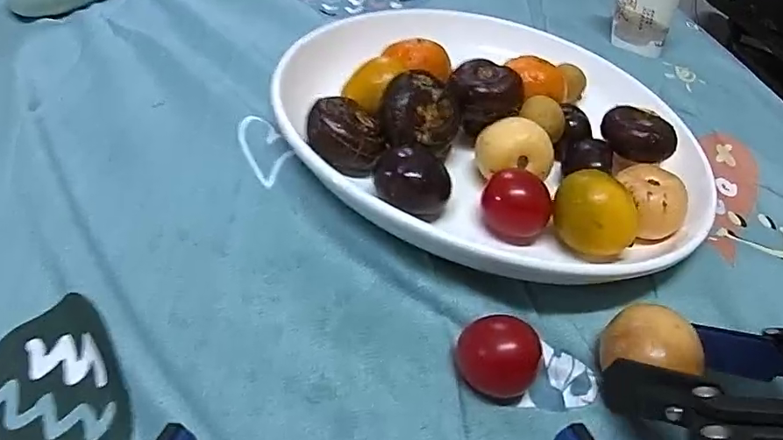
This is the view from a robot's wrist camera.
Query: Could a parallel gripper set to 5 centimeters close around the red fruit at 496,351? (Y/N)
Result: Y
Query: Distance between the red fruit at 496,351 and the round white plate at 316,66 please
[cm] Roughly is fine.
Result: 20
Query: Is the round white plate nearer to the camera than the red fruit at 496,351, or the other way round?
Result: red fruit
